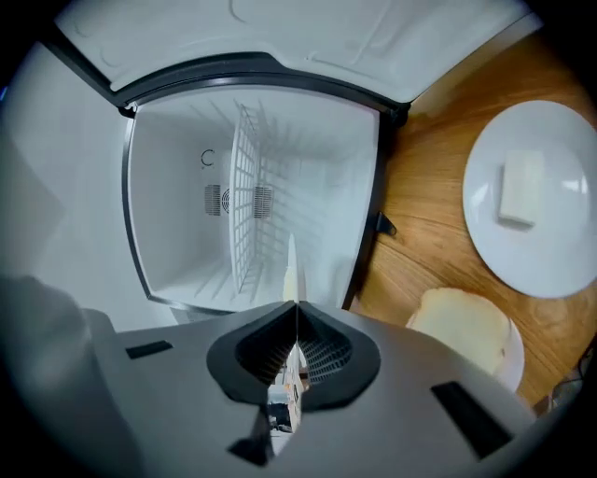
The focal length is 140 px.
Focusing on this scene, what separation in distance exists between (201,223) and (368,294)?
47.9cm

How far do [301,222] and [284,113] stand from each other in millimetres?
284

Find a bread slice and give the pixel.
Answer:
(464, 330)

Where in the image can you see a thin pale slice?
(291, 266)

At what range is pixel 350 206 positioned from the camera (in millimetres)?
254

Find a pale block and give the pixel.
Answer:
(532, 197)

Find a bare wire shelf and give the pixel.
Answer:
(244, 206)

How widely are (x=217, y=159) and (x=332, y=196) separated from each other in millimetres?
331

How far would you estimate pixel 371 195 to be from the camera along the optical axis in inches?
8.27

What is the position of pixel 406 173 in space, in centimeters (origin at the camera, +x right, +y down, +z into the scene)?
(16.8, -9.8, 18.3)

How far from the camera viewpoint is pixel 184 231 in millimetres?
322

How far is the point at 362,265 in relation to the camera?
249 millimetres

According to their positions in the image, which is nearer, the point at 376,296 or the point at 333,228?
the point at 376,296

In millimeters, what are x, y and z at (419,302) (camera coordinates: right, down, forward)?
(161, 91, 147)

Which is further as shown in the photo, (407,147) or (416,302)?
(407,147)

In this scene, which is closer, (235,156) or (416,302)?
(416,302)

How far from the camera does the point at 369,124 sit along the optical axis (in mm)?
180

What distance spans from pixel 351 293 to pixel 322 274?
0.094 meters

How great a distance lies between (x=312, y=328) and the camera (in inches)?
3.33

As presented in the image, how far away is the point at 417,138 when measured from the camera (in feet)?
0.496

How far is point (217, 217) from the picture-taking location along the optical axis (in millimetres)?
382
